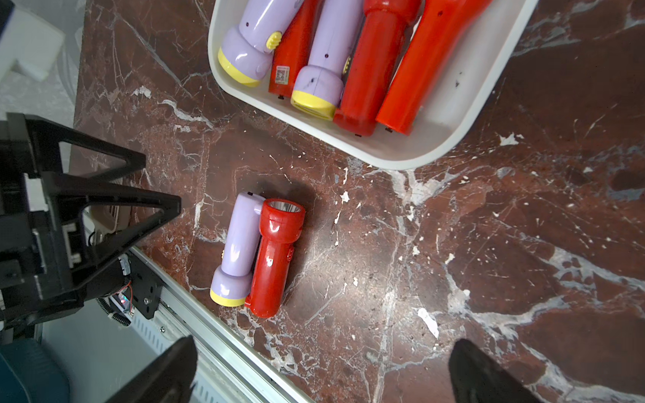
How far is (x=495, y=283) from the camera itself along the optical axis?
21.2 centimetres

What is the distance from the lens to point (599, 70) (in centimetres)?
17.9

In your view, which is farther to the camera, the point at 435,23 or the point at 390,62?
the point at 390,62

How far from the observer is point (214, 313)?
0.359m

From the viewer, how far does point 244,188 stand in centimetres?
32.5

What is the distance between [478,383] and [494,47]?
0.723ft

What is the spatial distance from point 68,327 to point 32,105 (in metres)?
0.442

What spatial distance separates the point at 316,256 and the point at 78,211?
19.9 cm

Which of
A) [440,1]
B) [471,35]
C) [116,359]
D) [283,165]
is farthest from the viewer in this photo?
[116,359]

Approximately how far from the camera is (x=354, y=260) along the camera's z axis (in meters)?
0.265

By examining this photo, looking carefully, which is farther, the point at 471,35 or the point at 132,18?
the point at 132,18

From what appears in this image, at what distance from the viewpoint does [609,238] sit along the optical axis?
0.181 meters

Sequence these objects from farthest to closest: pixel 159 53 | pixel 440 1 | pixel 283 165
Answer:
pixel 159 53 > pixel 283 165 > pixel 440 1

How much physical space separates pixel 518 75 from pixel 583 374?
0.214m

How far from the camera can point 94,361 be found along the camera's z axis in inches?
20.51

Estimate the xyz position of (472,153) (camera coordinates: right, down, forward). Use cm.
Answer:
(12.5, -3.7, 21.4)

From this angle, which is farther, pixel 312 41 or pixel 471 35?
pixel 312 41

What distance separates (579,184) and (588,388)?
140 millimetres

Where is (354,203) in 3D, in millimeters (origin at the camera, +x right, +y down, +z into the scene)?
(32, 2, 262)

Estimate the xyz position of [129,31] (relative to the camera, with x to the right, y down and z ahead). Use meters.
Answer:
(-0.312, -0.256, 0.412)

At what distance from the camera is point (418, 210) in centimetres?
23.5

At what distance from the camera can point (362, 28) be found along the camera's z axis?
0.214 m

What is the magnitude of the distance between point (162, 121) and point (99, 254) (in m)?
0.281
